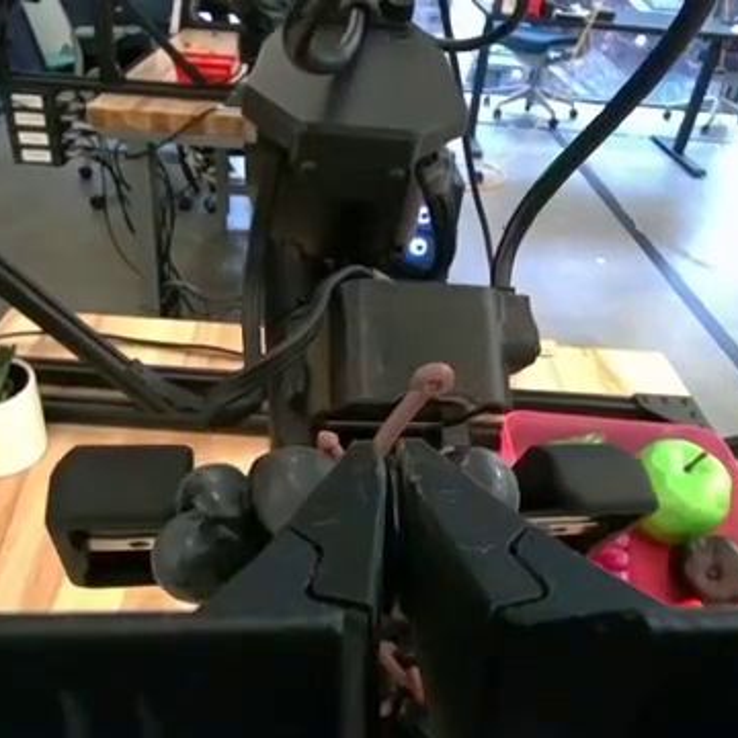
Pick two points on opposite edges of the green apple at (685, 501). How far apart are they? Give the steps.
Physical span ≈ 7.9 cm
Edges: (685, 441), (685, 540)
Span in the image = 540 - 441 = 99 px
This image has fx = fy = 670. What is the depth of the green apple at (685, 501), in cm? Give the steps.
Distance = focal length * physical span / span in the image = 670 * 7.9 / 99 = 53.5 cm
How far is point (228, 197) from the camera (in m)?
2.937
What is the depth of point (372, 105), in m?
0.186
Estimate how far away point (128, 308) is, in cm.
232.6
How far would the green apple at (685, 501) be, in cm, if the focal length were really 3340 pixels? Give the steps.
Distance = focal length * physical span / span in the image = 3340 * 7.9 / 99 = 266.5 cm
